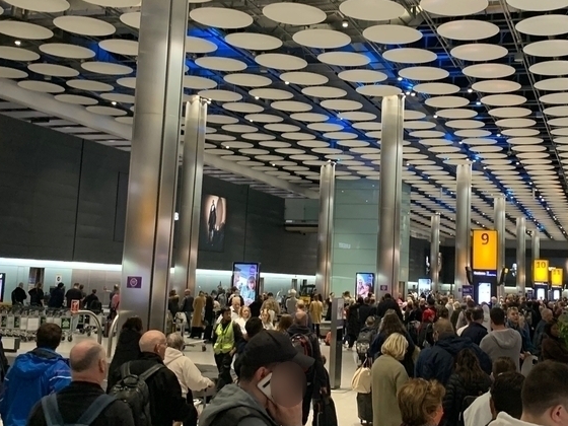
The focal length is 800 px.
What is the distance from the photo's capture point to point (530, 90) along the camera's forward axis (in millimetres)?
20944

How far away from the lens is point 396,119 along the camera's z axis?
22.7m

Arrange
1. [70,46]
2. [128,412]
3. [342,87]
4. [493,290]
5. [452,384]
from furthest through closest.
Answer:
[493,290] > [342,87] > [70,46] > [452,384] > [128,412]

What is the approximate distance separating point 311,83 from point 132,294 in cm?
1188

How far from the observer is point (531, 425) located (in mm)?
2231

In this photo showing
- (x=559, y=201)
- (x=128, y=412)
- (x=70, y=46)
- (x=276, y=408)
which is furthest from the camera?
(x=559, y=201)

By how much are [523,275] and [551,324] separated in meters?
41.2

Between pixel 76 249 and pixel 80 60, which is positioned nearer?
pixel 80 60

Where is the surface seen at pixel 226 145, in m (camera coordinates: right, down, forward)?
(-2.41, -2.89, 34.30)

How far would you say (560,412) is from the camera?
2.33 meters

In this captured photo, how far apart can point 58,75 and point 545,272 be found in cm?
2720

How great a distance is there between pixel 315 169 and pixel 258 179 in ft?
13.0

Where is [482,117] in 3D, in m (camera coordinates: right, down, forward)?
(6.29, -3.04, 24.70)

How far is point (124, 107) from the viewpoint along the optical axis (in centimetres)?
2721

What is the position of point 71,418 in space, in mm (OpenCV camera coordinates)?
(-923, 897, 3642)

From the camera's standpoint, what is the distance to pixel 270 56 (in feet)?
62.2

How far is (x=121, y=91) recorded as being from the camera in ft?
81.4

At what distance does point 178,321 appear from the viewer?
65.7ft

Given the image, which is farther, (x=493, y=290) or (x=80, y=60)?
(x=493, y=290)

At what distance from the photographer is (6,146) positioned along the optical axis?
27.2 m

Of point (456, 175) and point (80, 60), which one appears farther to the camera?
point (456, 175)

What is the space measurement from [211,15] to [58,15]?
15.1 feet

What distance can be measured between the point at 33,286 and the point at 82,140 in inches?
226
